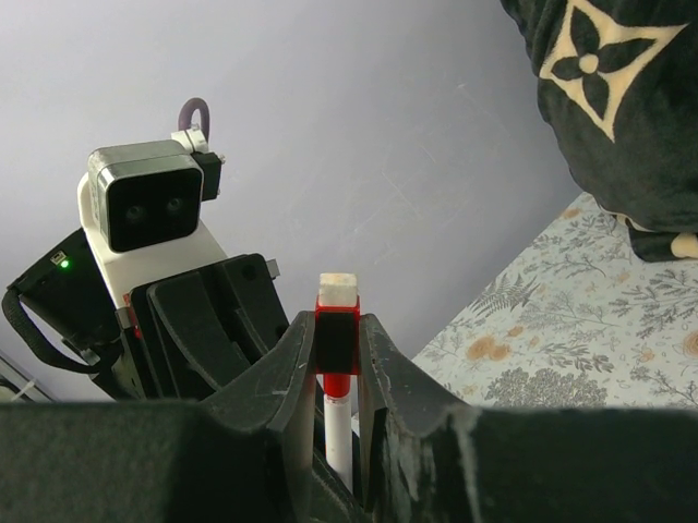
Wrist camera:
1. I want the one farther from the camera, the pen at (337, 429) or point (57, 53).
Point (57, 53).
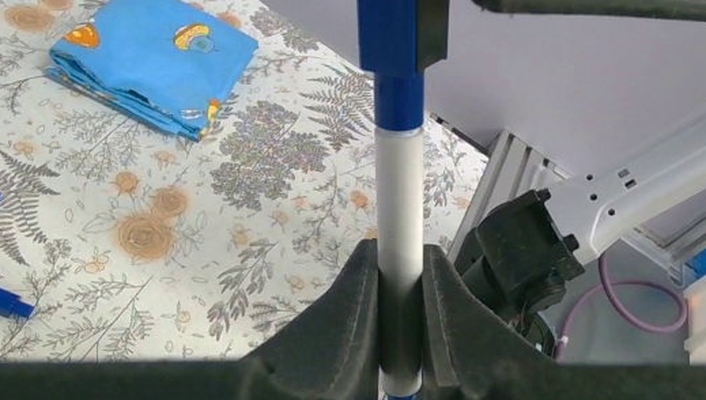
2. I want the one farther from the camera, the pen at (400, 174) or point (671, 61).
Point (671, 61).
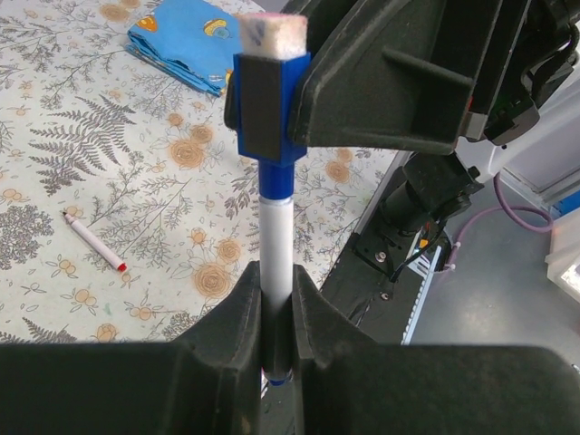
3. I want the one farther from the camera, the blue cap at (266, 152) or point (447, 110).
Point (447, 110).
